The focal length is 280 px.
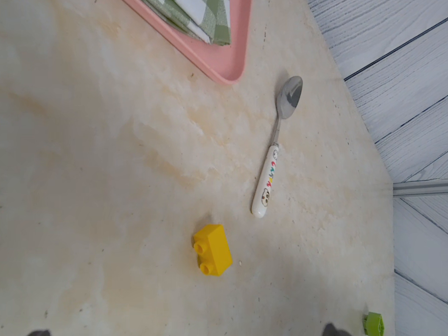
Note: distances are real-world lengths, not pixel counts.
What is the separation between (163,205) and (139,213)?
0.85 inches

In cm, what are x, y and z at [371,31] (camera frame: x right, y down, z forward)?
(24.3, -21.6, 54.0)

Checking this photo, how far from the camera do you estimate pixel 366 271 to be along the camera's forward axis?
1.928 ft

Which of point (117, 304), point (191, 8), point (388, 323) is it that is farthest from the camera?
point (388, 323)

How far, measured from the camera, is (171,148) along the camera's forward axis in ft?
0.68

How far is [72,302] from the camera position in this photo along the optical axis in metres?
0.14

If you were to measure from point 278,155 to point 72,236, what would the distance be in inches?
9.95

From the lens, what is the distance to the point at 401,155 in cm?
78.4

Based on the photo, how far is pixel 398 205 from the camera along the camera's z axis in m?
0.86

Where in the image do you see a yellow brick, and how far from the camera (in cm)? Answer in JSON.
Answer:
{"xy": [214, 250], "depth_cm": 21.3}

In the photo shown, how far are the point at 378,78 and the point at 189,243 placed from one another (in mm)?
554

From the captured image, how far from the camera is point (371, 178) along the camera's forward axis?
70.2 centimetres

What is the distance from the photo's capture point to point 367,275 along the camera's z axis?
23.29 inches

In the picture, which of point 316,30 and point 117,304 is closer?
point 117,304

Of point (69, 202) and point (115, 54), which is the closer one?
point (69, 202)

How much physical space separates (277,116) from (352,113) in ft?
1.10

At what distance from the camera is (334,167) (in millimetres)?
502

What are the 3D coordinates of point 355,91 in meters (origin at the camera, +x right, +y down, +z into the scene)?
(0.259, -0.145, 0.637)

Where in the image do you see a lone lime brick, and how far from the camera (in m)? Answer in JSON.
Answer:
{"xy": [375, 326], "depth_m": 0.532}
